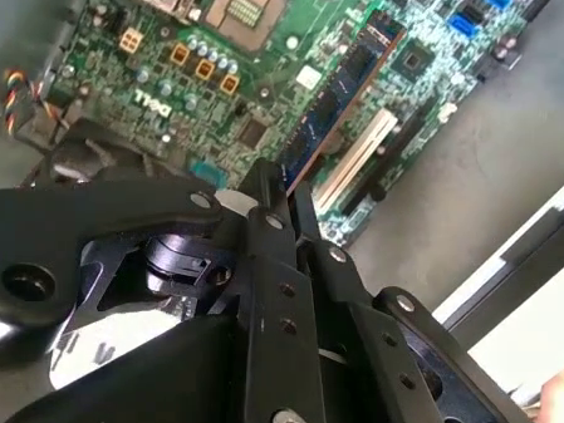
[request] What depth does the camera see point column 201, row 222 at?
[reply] 4.3 in
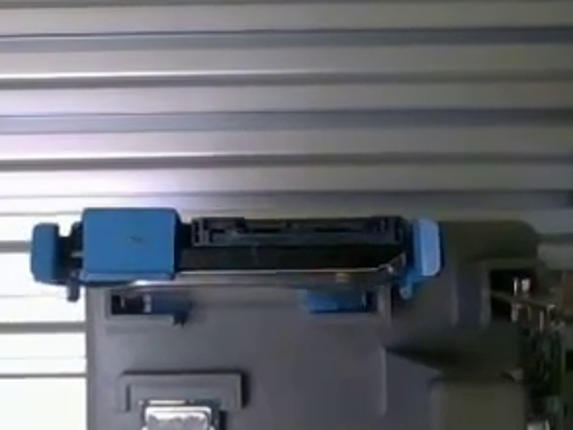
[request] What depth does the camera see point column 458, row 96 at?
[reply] 15.3 in
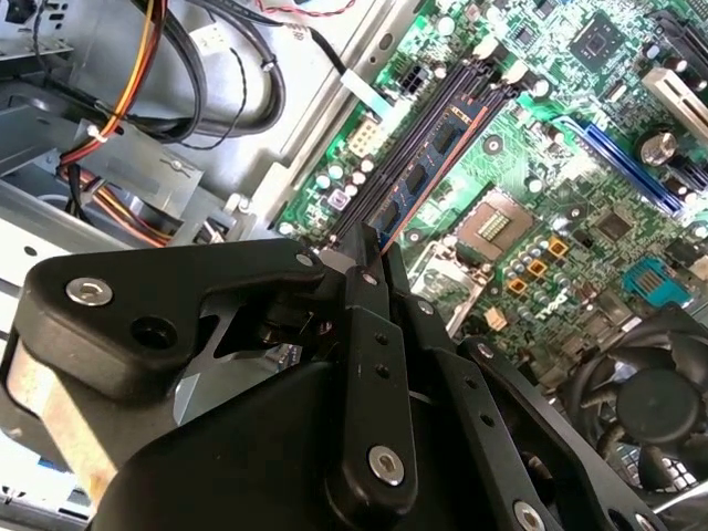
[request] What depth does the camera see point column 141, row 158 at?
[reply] 8.6 in
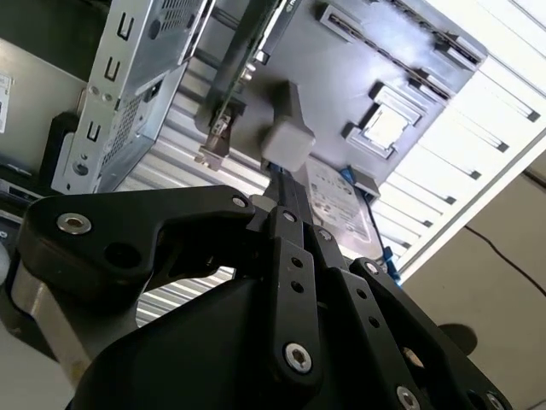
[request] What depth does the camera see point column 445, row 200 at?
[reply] 16.0 in
